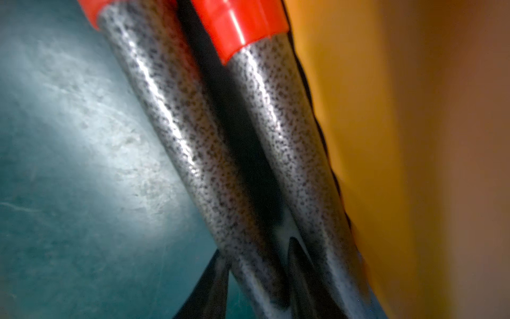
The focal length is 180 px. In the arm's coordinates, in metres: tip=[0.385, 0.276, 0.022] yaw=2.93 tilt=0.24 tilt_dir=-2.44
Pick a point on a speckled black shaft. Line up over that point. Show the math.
Speckled black shaft: pixel (179, 124)
Where the gripper would land: (263, 257)
Gap right in the picture ≈ -0.033 m
Gap up in the picture ≈ 0.068 m
Picture right, in the arm's axes = (cos(yaw), sin(yaw)) = (cos(2.93), sin(2.93)) = (-0.978, 0.210)
Picture up, in the arm's axes = (-sin(yaw), cos(yaw)) = (-0.210, -0.978)
Move = gap right × picture right + gap up × picture up = -0.033 × (-0.978, 0.210) + 0.068 × (-0.210, -0.978) = (0.018, -0.073) m
Goal = tip + move = (0.385, 0.276) + (0.018, -0.073) = (0.403, 0.203) m
Distance to move = √(0.018² + (-0.073)²) = 0.075 m
Lined up to begin with (within 0.02 m)? 0.075 ≥ 0.02, so no
